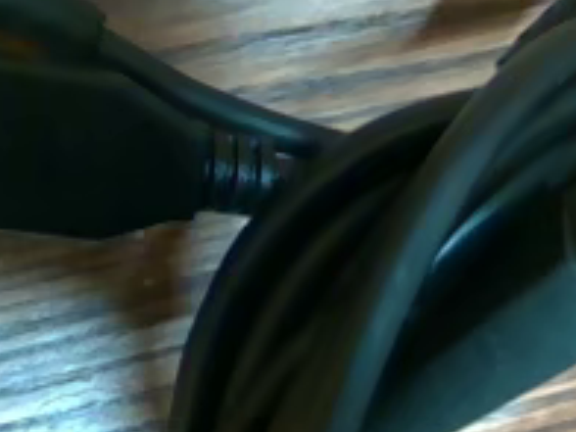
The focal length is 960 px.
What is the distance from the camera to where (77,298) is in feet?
0.382

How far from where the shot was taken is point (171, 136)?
0.331ft

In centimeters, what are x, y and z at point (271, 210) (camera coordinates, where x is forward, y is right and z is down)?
(9.7, -0.2, -0.1)

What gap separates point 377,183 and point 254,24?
27 millimetres

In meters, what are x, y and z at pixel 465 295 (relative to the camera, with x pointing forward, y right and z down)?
(0.093, 0.017, 0.008)

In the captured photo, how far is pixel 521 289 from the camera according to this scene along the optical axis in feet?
0.297

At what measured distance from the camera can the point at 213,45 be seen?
111 millimetres

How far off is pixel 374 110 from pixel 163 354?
40 mm

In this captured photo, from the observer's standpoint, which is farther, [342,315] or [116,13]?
[116,13]

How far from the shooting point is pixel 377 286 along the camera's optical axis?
84mm

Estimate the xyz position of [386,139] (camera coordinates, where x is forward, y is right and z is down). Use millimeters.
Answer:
(96, 10, -8)

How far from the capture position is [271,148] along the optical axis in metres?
0.103

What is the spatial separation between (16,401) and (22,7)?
0.163 feet

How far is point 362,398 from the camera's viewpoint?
0.273 feet

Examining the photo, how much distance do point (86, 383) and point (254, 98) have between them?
1.64 inches

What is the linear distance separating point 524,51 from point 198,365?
0.145ft

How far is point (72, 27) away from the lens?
100 mm

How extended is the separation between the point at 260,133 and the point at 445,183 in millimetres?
26

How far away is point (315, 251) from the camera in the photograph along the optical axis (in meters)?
0.094
